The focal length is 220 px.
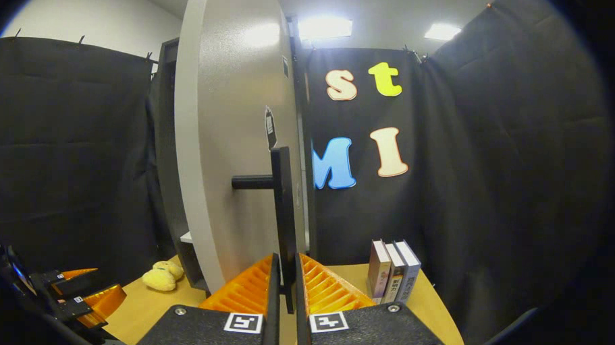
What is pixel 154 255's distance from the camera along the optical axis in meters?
1.06

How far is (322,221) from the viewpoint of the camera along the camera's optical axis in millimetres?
1051

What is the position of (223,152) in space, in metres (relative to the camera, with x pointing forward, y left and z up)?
(0.117, 0.047, 0.012)

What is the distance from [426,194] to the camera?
3.194ft

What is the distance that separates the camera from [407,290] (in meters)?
0.45

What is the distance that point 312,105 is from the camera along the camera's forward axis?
41.39 inches

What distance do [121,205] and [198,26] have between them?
1.42 metres

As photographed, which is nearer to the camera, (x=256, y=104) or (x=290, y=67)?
(x=256, y=104)

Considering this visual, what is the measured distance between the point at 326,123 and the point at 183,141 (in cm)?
100.5

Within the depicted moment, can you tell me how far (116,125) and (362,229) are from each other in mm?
1677

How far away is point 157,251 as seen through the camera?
3.519 feet

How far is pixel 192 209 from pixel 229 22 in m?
0.14

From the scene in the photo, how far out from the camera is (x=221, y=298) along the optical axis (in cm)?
7.9

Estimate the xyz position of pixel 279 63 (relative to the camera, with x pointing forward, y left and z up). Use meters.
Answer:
(0.269, 0.037, 0.175)

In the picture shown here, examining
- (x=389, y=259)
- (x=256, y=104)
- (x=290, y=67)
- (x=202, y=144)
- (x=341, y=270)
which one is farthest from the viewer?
(x=341, y=270)

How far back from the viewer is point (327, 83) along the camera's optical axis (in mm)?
1047

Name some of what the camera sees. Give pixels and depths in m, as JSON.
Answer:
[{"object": "yellow soft toy", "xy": [161, 277], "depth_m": 0.525}, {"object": "door", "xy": [237, 134], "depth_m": 0.136}]

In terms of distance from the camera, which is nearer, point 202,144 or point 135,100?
point 202,144
